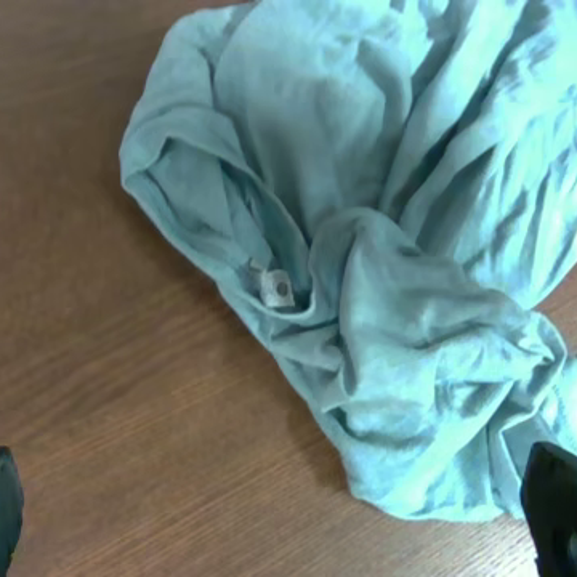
<question>Moving forward 20 in along where it's aimed, does the hand stay short of the grey garment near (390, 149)? (Y/N)</question>
<answer>N</answer>
<question>My fingers vs the grey garment: how far apart, left to right, in inches? Number only. Positive means left.</question>
<answer>-2.8</answer>
<question>Find the gripper-frame vertical offset from the pointing axis to the grey garment. In inches, please. Number only. Count down as positive.</question>
<answer>-0.3</answer>
